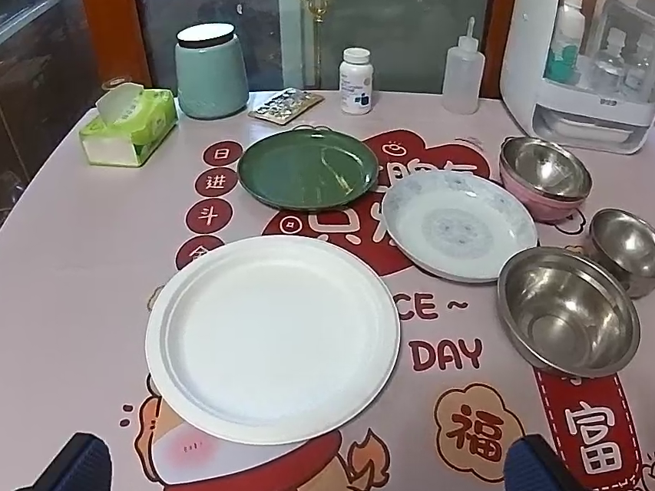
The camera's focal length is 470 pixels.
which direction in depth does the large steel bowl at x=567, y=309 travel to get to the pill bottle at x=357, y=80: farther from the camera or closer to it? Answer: farther
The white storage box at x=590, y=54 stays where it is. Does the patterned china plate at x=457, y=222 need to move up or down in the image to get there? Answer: up
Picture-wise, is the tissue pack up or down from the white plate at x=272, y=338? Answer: up
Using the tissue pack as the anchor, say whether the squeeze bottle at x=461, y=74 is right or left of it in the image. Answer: right
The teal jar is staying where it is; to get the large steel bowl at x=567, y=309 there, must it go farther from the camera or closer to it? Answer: farther
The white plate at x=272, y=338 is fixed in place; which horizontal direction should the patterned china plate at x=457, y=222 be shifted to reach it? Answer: left
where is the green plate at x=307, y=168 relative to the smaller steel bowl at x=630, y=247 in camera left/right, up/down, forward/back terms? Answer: left by 37.3 centimetres, up by 10.9 centimetres, forward by 14.2 centimetres
